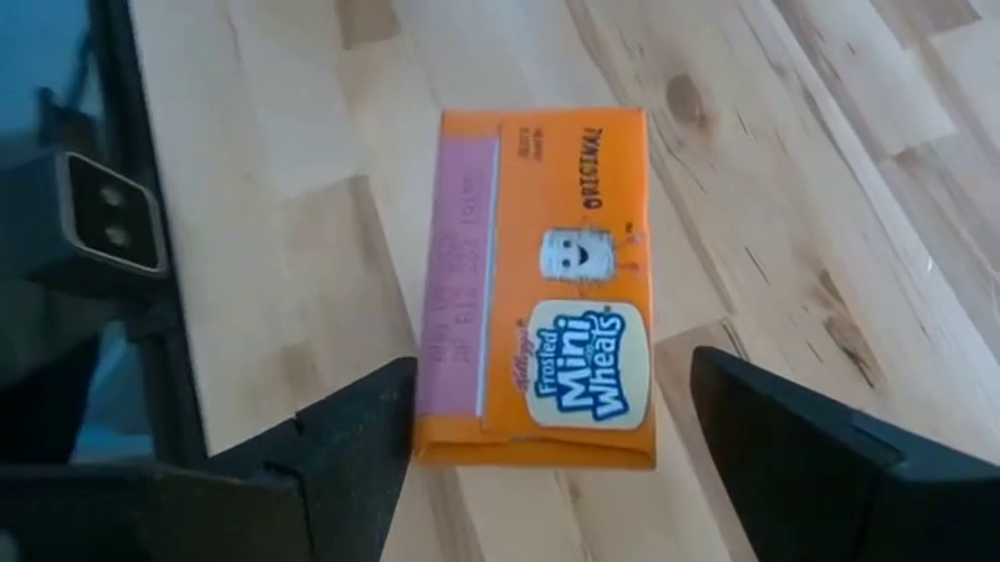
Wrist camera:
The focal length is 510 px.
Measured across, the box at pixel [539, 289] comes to 0.04 m.
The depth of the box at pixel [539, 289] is 0.09 m.
